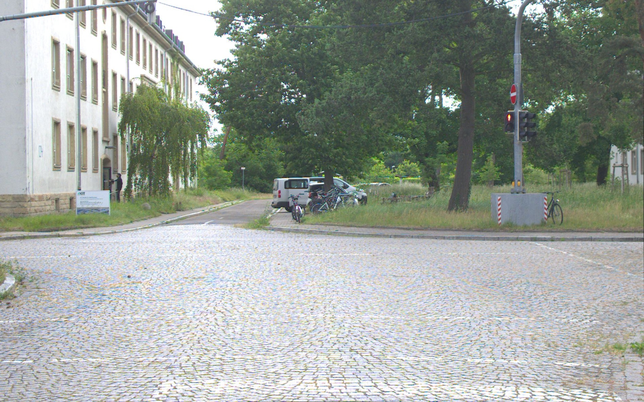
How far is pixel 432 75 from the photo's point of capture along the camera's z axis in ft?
121

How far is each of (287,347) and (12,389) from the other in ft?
8.82

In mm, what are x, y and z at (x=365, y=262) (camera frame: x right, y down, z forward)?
(835, 1193, 20959)

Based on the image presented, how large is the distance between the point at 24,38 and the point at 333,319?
3493 cm

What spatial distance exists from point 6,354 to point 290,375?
2848 mm

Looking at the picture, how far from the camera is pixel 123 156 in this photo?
63.8 meters

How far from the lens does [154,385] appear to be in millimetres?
8441

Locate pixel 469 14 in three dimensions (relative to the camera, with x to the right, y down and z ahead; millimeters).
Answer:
(5460, -6622, 41922)

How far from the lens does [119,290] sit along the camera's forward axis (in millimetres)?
16073

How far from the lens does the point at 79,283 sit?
17.3 m

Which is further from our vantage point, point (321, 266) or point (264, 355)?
point (321, 266)

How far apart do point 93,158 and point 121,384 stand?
160ft

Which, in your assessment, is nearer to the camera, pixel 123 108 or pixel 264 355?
pixel 264 355

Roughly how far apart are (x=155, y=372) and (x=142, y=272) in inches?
404

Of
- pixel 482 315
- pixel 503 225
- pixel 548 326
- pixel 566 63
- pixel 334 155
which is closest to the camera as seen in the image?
pixel 548 326

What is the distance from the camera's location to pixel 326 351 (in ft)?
33.3

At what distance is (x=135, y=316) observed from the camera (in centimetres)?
1289

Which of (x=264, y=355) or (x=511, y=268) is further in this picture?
(x=511, y=268)

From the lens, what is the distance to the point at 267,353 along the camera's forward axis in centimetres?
1000

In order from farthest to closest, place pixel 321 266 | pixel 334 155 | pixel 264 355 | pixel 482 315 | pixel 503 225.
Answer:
pixel 334 155
pixel 503 225
pixel 321 266
pixel 482 315
pixel 264 355

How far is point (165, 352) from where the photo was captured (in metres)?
10.1

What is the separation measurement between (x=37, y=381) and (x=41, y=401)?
727mm

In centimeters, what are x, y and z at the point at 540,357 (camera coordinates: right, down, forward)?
(194, 140, 1007)
